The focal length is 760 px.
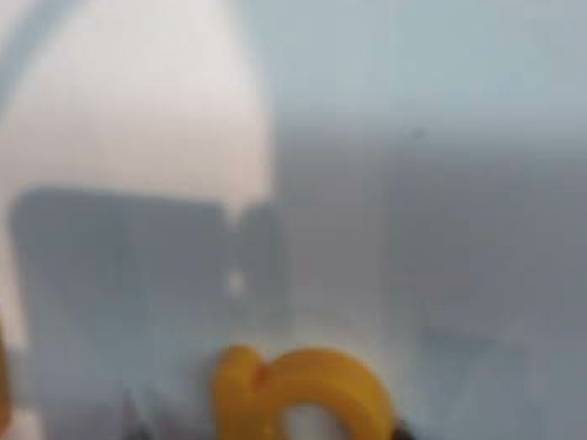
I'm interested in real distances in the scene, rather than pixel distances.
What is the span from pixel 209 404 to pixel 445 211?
42 mm

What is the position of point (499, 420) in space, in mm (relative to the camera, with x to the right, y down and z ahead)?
(25, 24, 94)

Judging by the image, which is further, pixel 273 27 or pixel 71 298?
pixel 71 298

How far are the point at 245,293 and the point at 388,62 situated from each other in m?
0.034

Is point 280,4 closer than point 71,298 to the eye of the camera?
Yes

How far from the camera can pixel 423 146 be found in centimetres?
8.1

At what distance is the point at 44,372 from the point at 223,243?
3.4cm

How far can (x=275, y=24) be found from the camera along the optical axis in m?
0.078

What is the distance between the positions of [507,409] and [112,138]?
57mm

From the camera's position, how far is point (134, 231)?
9.4 centimetres

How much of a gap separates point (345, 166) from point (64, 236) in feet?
0.121

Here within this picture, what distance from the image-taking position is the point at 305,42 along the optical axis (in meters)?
0.079

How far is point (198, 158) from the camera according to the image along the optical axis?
3.45 inches

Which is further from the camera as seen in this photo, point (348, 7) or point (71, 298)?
point (71, 298)

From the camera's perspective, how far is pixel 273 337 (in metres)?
0.096

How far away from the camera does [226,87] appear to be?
0.272 feet

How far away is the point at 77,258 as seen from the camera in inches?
3.83

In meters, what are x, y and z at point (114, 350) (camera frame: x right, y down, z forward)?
(-0.023, 0.017, 0.103)

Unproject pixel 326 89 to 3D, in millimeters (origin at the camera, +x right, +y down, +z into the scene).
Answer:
(4, -14, 80)

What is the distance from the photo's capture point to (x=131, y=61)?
84mm

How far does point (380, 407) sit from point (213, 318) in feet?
0.076
